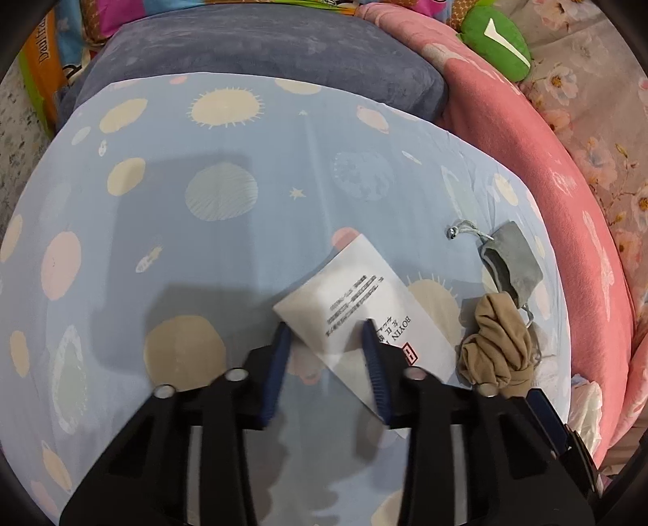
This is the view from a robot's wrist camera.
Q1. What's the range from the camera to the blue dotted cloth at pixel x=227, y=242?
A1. Around 134 mm.

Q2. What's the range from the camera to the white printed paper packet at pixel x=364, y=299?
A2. Around 142 mm.

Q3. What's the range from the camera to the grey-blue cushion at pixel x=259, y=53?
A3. Around 244 mm.

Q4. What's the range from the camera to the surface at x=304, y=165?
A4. Around 168 mm.

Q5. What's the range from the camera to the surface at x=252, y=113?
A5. Around 177 mm.

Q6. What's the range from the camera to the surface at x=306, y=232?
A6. Around 149 mm.

